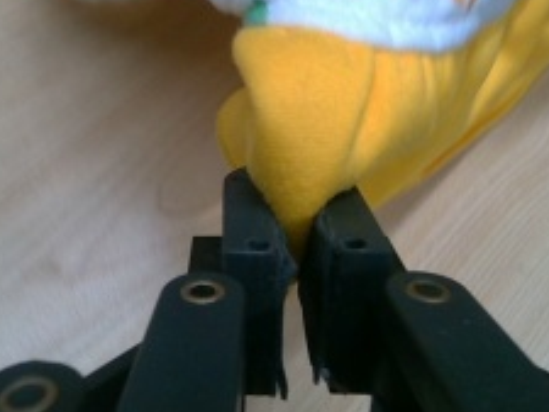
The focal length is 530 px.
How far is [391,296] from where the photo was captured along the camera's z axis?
0.07m

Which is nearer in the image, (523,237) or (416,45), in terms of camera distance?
(416,45)

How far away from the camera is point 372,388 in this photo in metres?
0.08

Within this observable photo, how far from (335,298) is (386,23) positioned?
0.162ft

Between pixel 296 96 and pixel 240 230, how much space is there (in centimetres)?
2.3

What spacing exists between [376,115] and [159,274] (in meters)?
0.08

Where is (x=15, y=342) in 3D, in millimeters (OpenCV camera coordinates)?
(-64, 34, 128)

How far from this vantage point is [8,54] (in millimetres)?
159

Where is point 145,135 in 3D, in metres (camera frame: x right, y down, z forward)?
(-0.040, -0.022, 0.161)

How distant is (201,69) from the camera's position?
177 mm

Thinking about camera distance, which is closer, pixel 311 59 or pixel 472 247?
pixel 311 59

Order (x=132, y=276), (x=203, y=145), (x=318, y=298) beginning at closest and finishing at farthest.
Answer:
(x=318, y=298), (x=132, y=276), (x=203, y=145)

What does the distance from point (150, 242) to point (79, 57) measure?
0.07 meters

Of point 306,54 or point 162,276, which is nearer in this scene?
point 306,54

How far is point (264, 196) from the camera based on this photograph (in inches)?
3.62

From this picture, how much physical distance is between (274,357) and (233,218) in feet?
0.07

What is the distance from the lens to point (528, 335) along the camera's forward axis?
0.557 ft

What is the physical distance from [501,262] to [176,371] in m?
0.15

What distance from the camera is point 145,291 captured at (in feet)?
0.47

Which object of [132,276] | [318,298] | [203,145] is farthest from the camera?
[203,145]

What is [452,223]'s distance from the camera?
17.9 centimetres

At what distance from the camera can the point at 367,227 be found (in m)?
0.08

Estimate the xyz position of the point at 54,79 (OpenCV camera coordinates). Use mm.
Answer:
(-69, -40, 160)
